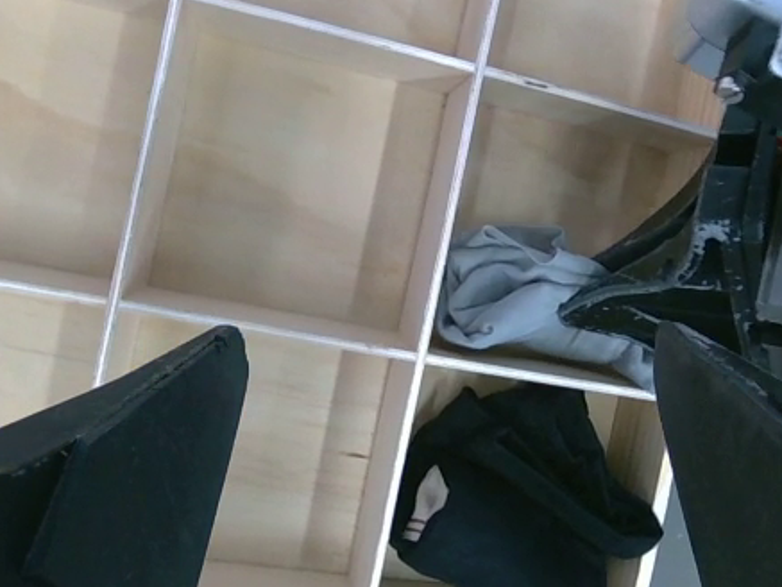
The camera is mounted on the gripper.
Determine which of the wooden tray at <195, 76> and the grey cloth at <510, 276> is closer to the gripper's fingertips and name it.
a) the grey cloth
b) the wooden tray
a
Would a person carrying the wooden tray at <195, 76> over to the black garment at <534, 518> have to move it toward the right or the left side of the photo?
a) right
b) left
a
